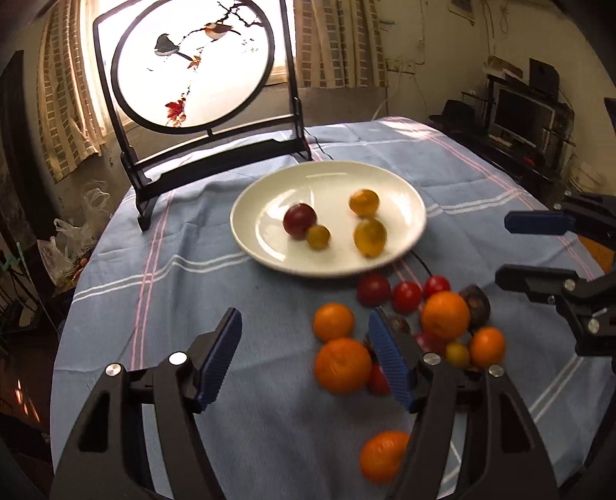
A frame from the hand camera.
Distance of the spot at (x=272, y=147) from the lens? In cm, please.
43.4
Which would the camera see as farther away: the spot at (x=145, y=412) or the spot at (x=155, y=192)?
spot at (x=155, y=192)
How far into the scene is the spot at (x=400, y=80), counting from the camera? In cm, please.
94.3
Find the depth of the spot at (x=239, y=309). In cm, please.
23.1
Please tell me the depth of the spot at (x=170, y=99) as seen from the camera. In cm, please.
29.7
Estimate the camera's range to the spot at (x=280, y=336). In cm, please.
20.6
